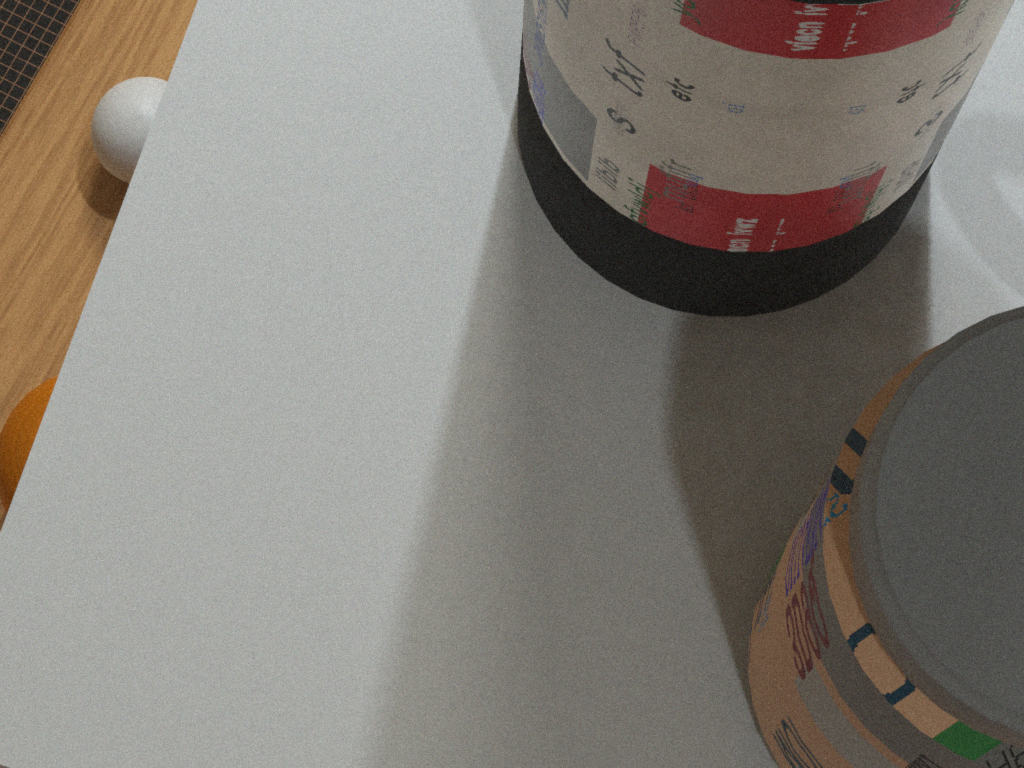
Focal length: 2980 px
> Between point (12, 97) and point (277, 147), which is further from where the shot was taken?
point (12, 97)
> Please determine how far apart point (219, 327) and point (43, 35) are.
around 134 cm
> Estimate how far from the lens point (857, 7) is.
around 39 cm
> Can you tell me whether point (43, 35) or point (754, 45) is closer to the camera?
point (754, 45)
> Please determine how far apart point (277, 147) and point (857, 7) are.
around 17 cm
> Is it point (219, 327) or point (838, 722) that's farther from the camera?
point (219, 327)
